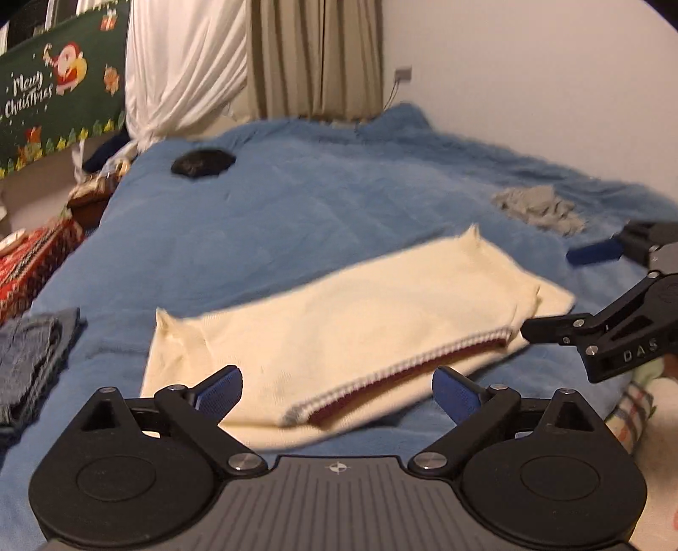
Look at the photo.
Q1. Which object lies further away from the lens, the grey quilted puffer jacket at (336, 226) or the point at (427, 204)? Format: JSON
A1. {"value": null}

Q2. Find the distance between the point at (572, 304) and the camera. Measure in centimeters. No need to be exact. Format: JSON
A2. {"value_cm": 28}

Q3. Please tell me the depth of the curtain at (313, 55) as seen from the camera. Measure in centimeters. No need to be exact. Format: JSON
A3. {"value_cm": 151}

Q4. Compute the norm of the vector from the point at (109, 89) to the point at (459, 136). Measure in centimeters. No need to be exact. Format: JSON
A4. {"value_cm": 198}

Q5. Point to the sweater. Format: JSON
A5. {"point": [339, 314]}

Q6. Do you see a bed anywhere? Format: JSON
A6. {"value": true}

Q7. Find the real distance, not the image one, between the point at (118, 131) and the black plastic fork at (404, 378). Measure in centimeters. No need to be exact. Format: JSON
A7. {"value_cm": null}

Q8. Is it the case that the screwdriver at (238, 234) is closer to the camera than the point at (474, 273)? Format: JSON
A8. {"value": null}

